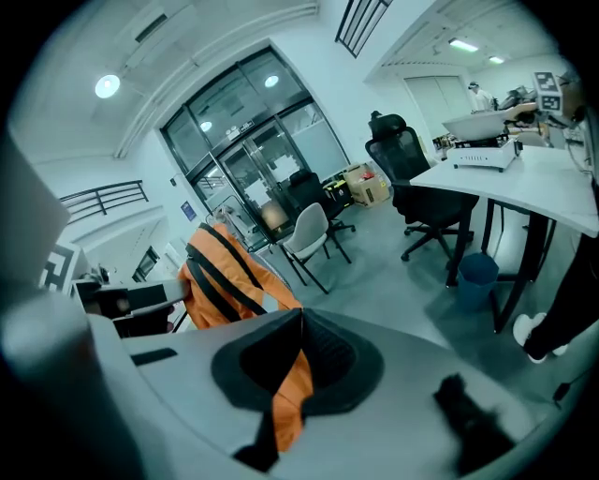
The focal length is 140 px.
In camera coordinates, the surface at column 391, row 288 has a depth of 100.7 centimeters.
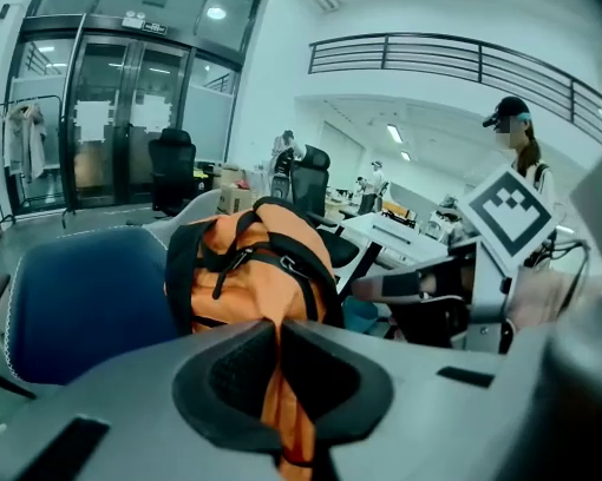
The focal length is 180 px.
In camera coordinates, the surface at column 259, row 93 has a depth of 236.9 centimeters.
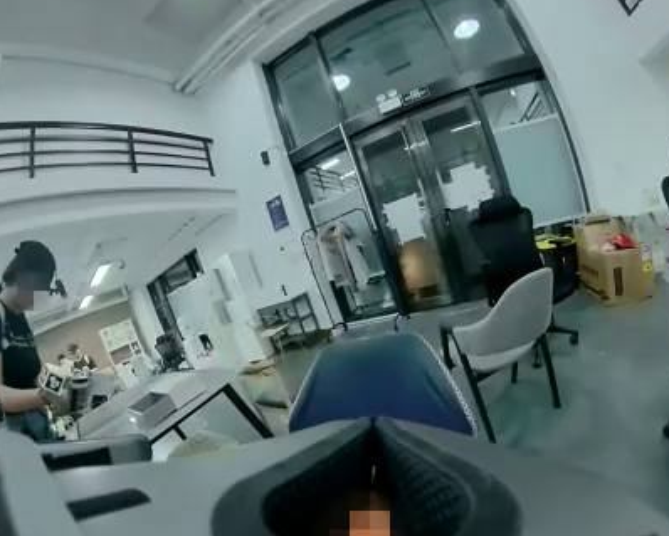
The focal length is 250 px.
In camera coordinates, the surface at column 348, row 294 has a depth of 363.7 centimeters.
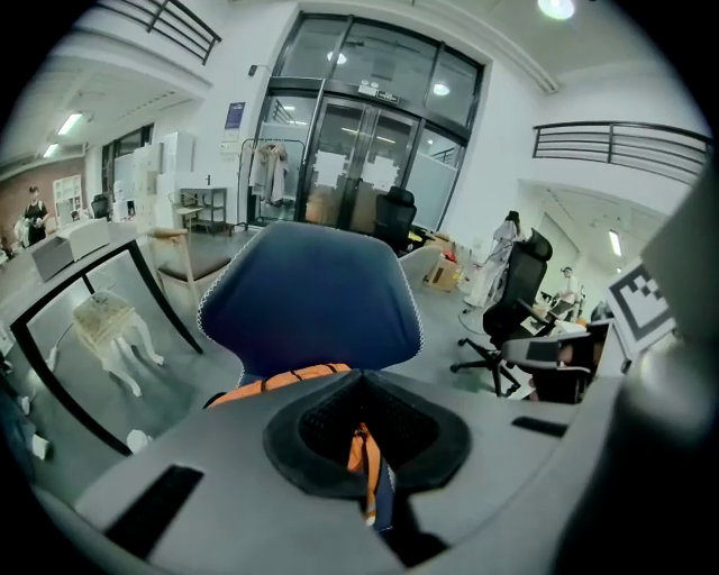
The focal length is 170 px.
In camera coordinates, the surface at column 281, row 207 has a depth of 245.5 centimeters.
